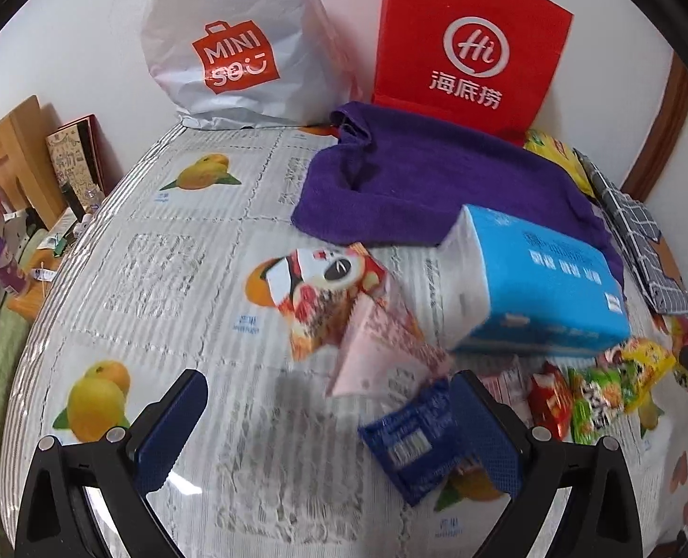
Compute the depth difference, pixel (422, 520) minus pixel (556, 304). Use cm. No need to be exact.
-3 centimeters

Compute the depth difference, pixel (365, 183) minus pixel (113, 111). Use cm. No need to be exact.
-12 centimeters

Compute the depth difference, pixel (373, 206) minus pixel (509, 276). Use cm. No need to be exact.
6 centimeters

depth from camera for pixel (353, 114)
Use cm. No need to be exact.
30 centimeters

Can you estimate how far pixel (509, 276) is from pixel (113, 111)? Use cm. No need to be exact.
71 centimeters

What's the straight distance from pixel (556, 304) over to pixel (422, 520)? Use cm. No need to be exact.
14 centimeters

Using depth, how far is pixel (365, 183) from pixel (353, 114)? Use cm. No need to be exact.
11 centimeters

